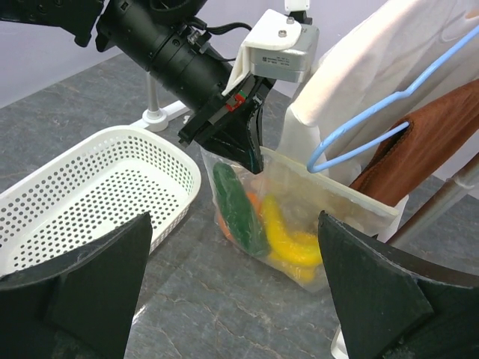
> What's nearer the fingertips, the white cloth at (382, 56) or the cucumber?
the white cloth
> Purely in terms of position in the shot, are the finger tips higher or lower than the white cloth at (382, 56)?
lower
